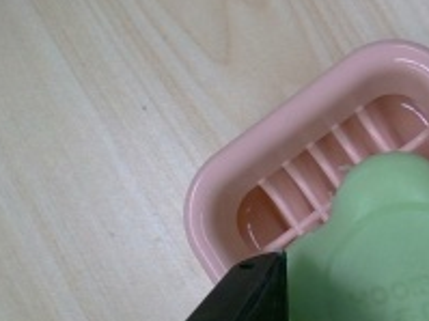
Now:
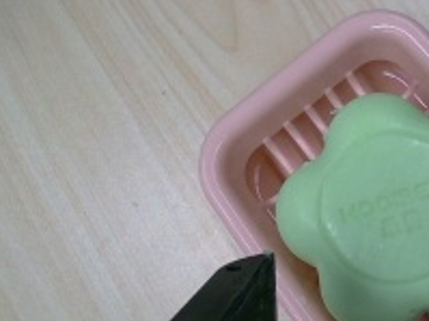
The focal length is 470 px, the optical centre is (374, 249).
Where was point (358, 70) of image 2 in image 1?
[370, 103]
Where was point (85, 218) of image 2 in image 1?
[54, 247]
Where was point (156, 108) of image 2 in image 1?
[135, 125]
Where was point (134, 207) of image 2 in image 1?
[111, 238]
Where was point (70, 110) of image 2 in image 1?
[36, 122]
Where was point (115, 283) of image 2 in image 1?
out of view
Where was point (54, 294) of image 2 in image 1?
out of view
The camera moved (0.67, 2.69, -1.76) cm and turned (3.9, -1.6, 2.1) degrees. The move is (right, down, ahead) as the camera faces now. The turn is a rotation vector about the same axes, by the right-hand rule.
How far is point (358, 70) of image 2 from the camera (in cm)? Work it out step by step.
Match in image 1: (370, 103)
Lens distortion: small
Corrected for the turn = (370, 103) rotated by (-3.9, 1.6, -2.1) degrees = (378, 137)
Parallax in y = 137 - 70 = 67 px
Pixels from centre = 137 - 249 = -112 px
Depth = (focal length * move down - pixels from centre * move ahead) / parallax = (470 * 2.69 - (-112) * (-1.76)) / 67 = (1264.3 - 197.12) / 67 = 1067.18 / 67 = 15.9 cm
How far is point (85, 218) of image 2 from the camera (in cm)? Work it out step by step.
Match in image 1: (54, 247)
Lens distortion: small
Corrected for the turn = (54, 247) rotated by (-3.9, 1.6, -2.1) degrees = (73, 290)
Parallax in y = 290 - 218 = 72 px
Pixels from centre = 290 - 249 = 41 px
Depth = (focal length * move down - pixels from centre * move ahead) / parallax = (470 * 2.69 - 41 * (-1.76)) / 72 = (1264.3 - (-72.16)) / 72 = 1336.46 / 72 = 18.6 cm
